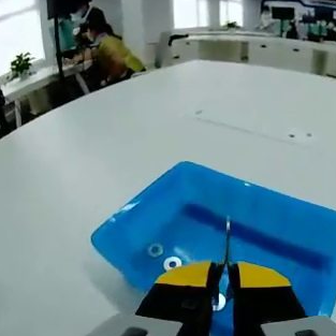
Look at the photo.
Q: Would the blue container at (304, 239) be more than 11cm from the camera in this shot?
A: Yep
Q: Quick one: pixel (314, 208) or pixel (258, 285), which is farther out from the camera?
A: pixel (314, 208)
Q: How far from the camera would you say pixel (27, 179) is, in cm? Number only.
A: 34.8
